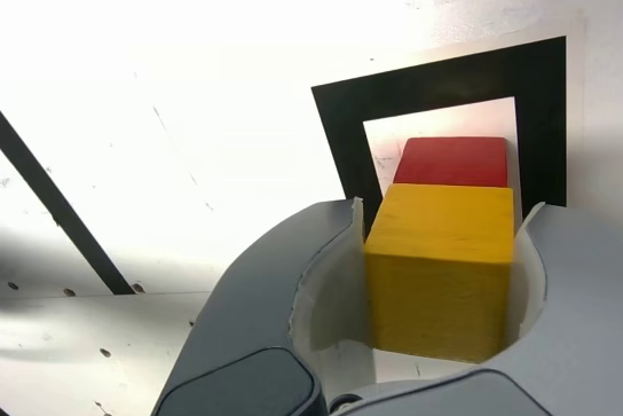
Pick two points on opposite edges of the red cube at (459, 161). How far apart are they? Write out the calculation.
True size ≈ 4.0 cm
Endpoints: (400, 161), (507, 161)
Apparent size = 507 − 400 = 107 px
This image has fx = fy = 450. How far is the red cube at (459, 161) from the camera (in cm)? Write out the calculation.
Depth = focal length × true size / apparent size = 450 × 4.0 / 107 = 16.8 cm
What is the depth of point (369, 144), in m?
0.195
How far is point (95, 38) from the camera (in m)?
0.193
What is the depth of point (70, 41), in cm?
19.7
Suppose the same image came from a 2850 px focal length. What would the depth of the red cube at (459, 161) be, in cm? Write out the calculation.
Depth = focal length × true size / apparent size = 2850 × 4.0 / 107 = 106.5 cm
